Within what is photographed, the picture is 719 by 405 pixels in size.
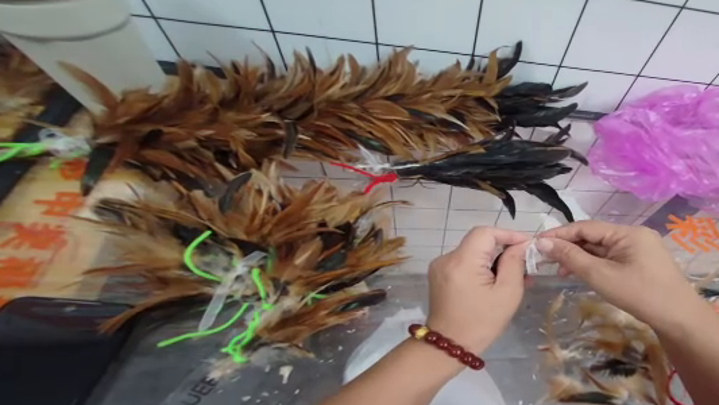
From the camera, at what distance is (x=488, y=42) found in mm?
462

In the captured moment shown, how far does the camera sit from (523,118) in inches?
18.20

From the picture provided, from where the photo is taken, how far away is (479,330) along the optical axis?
26.4cm

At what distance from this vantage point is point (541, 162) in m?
0.392

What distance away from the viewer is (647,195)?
1.270ft

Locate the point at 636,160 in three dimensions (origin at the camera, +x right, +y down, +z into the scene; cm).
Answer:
(27.8, -6.5, 38.8)

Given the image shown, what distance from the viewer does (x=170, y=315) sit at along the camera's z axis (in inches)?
14.34

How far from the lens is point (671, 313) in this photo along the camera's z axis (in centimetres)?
20.2

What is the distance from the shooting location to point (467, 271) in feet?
0.875

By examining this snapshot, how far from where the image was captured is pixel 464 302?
0.869 ft
